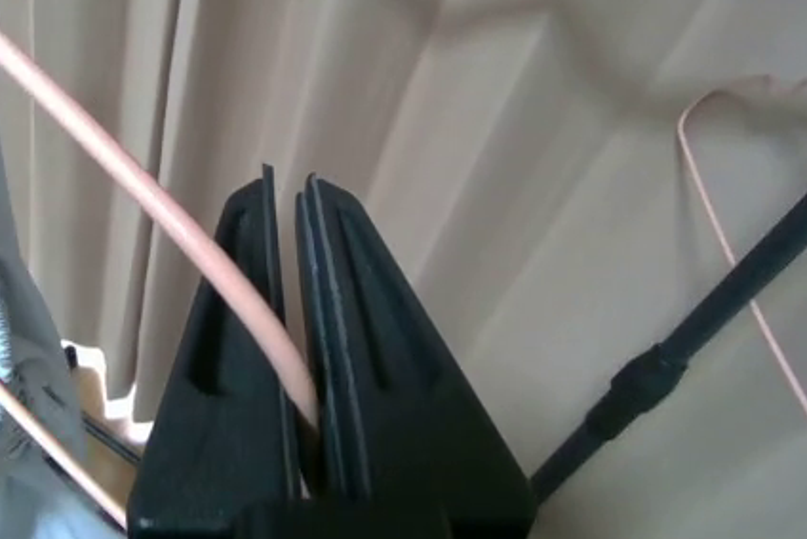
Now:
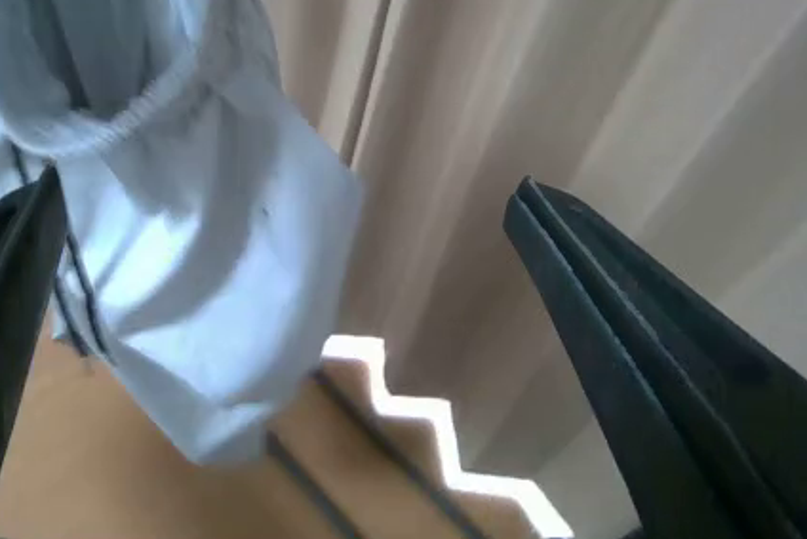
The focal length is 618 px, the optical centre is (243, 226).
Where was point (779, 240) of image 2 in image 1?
[509, 292]
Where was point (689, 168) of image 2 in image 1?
[437, 240]
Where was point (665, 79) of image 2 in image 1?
[408, 170]
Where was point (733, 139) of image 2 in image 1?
[465, 216]
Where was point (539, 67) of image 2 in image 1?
[307, 163]
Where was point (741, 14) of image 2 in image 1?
[454, 119]
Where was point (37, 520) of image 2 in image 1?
out of view
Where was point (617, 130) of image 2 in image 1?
[378, 213]
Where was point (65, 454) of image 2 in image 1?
out of view
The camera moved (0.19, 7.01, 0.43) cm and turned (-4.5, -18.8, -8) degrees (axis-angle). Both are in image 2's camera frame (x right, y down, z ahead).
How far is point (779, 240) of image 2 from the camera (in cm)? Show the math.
In image 1: (509, 292)
Lens distortion: too large to triangulate
Estimated depth ≈ 57.8 cm
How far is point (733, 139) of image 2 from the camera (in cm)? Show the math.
In image 1: (465, 216)
Lens distortion: too large to triangulate
Estimated depth ≈ 56.9 cm
